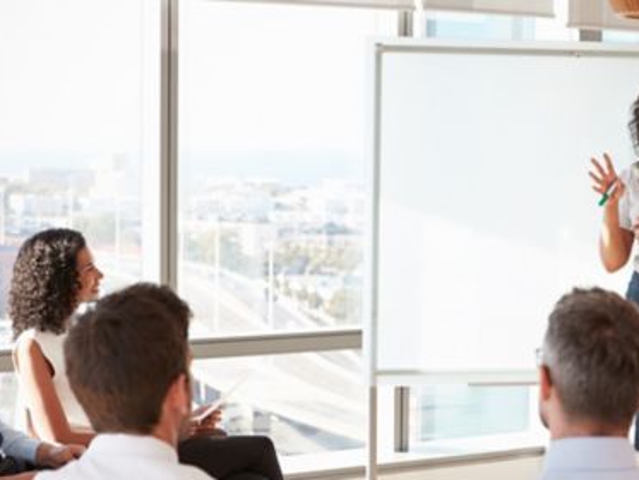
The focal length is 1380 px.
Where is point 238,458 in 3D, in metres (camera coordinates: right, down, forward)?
(-0.22, 0.59, 3.71)

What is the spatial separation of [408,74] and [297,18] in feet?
1.93

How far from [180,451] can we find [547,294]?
2.07 m

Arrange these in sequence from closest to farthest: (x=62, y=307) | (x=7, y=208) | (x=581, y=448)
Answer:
(x=581, y=448)
(x=62, y=307)
(x=7, y=208)

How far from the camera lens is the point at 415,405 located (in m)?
5.72

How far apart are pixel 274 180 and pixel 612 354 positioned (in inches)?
129

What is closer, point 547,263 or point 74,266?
point 74,266

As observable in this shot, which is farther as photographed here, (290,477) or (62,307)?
(290,477)

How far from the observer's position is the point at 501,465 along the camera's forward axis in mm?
5670

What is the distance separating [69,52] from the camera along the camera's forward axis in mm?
4920

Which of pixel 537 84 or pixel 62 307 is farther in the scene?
pixel 537 84

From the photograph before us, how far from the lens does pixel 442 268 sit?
5.12m

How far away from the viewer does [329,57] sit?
5.42 m

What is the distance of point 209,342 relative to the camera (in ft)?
17.0

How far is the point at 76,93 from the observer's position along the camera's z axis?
4946 mm

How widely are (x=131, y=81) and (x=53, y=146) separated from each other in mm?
364

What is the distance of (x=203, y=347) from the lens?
5180mm

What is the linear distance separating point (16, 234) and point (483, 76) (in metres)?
1.79

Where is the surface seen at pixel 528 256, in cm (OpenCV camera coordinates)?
(80, 6, 523)

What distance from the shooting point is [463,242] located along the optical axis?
202 inches

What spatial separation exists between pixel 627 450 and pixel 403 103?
115 inches

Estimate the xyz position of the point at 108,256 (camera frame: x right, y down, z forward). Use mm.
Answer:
(-772, 60, 5109)

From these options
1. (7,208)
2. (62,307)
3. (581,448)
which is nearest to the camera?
(581,448)
